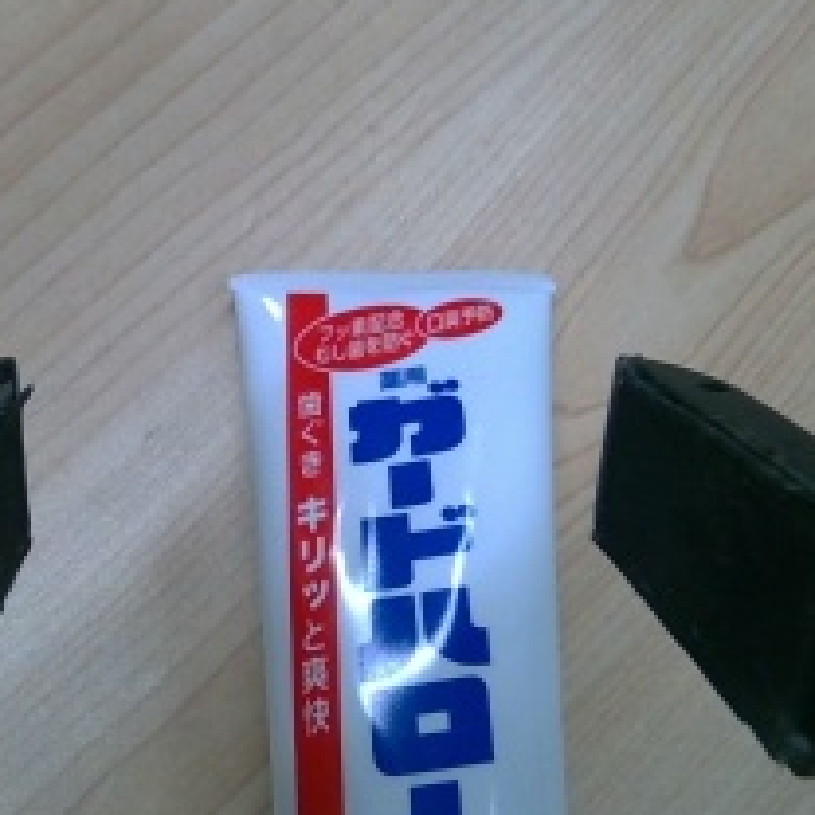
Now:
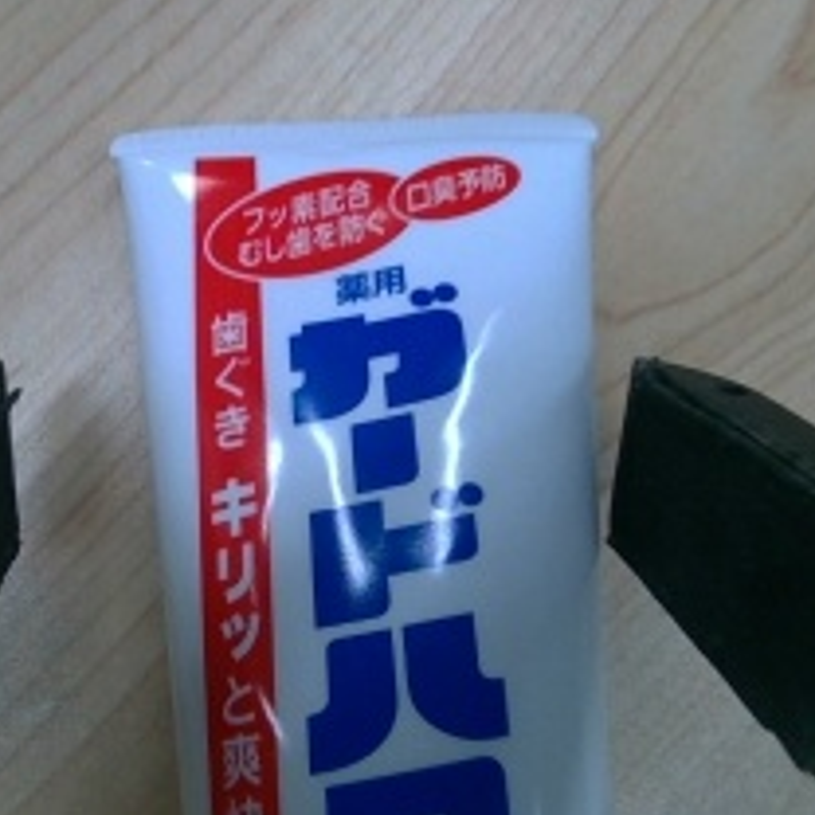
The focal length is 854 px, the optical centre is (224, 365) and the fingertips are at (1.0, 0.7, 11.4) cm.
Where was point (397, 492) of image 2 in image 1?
[419, 509]
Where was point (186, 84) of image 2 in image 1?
[278, 243]
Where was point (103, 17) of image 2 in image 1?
[222, 197]
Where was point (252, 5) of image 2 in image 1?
[324, 193]
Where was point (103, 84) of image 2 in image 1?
[221, 240]
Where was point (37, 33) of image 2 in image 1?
[177, 205]
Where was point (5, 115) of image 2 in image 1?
[152, 259]
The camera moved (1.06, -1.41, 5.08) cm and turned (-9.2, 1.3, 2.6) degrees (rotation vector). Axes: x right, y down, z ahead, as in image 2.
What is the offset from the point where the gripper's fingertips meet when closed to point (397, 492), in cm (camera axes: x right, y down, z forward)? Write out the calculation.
Same point in image 1: (419, 509)
Lens distortion: small
Corrected for the turn = (419, 509) rotated by (9.2, -1.3, -2.6) degrees = (399, 362)
Disparity in y = 362 - 492 = -130 px
Pixels from centre = 362 - 365 = -3 px
Depth = (focal length * move down - pixels from centre * move ahead) / disparity = (854 * (-1.41) - (-3) * 5.08) / (-130) = (-1204.14 - (-15.24)) / (-130) = -1188.9 / (-130) = 9.1 cm
Right of the camera = (x - centre x) * depth / focal length = (397 - 224) * 9.1 / 854 = 1.8 cm
Down from the camera = (y - centre y) * depth / focal length = (492 - 365) * 9.1 / 854 = 1.4 cm
Offset = (right, down, depth) - fingertips = (1.8, 1.4, 9.1) - (1.0, 0.7, 11.4) = (0.8, 0.7, -2.3) cm
Would closing now pinch that exact spot? yes
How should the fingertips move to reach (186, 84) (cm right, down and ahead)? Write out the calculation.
Same point in image 1: (278, 243)
Lens distortion: small
Corrected for the turn = (278, 243) rotated by (9.2, -1.3, -2.6) degrees = (251, 97)
Disparity in x = 251 - 186 = 65 px
Pixels from centre = 251 - 224 = 27 px
Depth = (focal length * move right - pixels from centre * move ahead) / disparity = (854 * 1.06 - 27 * 5.08) / 65 = (905.24 - 137.16) / 65 = 768.08 / 65 = 11.8 cm
Right of the camera = (x - centre x) * depth / focal length = (186 - 224) * 11.8 / 854 = -0.5 cm
Down from the camera = (y - centre y) * depth / focal length = (84 - 365) * 11.8 / 854 = -3.9 cm
Offset = (right, down, depth) - fingertips = (-0.5, -3.9, 11.8) - (1.0, 0.7, 11.4) = (-1.5, -4.6, 0.4) cm
Would closing now pinch that exact spot? no
